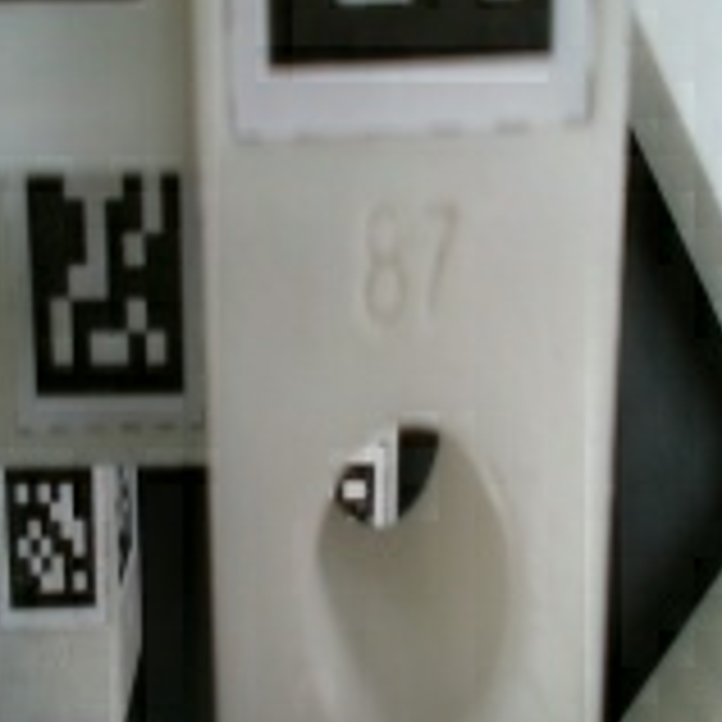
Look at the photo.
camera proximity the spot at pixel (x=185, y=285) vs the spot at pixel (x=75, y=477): The spot at pixel (x=185, y=285).
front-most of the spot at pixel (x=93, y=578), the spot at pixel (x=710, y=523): The spot at pixel (x=93, y=578).
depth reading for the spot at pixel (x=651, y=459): 21.4 centimetres.
